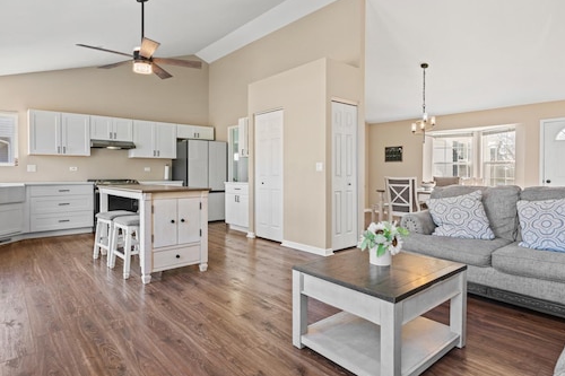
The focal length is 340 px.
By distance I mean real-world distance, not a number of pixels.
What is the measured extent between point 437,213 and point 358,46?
103 inches

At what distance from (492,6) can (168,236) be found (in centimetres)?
471

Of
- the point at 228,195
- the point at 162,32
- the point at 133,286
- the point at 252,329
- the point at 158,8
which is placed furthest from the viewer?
the point at 228,195

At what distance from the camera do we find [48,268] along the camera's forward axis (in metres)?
3.84

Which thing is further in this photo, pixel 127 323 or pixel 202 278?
pixel 202 278

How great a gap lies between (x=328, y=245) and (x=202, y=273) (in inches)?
66.0

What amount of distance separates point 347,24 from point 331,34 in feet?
0.97

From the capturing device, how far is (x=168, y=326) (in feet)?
7.91

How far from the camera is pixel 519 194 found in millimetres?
3118

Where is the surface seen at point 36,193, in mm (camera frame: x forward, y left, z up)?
(5452, 3911, -86)

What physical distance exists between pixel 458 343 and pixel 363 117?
11.2 ft

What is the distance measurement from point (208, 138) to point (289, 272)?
4.94 m

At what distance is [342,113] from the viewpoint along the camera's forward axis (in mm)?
4649

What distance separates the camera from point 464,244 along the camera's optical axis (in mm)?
2914

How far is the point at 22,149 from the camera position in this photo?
578 centimetres

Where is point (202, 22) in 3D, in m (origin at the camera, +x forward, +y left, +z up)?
(5.44, 1.27, 2.66)

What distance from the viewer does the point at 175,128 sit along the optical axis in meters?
7.25

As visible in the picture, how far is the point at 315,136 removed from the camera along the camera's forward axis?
15.0ft

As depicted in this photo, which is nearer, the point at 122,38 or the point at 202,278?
the point at 202,278

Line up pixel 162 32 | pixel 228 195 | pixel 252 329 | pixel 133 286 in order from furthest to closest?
1. pixel 228 195
2. pixel 162 32
3. pixel 133 286
4. pixel 252 329

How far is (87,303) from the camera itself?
111 inches

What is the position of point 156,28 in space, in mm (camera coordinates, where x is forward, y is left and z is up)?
(5250, 1943, 2458)

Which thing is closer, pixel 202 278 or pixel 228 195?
pixel 202 278
